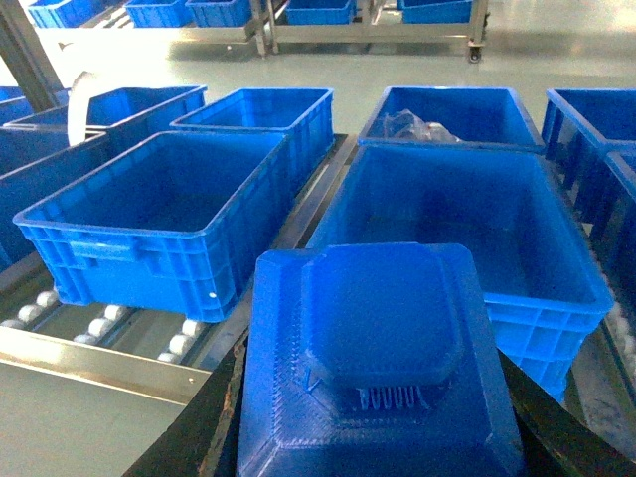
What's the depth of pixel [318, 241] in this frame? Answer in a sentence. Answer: The range from the camera to pixel [318, 241] is 50.5 cm.
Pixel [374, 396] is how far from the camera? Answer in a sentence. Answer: Pixel [374, 396] is at a depth of 6.4 cm.
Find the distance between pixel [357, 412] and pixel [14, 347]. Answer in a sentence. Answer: As the crow flies, pixel [357, 412] to pixel [14, 347] is 78.1 cm.
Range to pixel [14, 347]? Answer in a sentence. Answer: In this image, the depth of pixel [14, 347] is roughly 64.1 cm.
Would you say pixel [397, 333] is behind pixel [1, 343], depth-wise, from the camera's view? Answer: No
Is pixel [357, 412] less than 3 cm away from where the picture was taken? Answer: No
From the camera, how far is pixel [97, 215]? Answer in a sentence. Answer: Pixel [97, 215] has a depth from the camera of 73.6 cm.
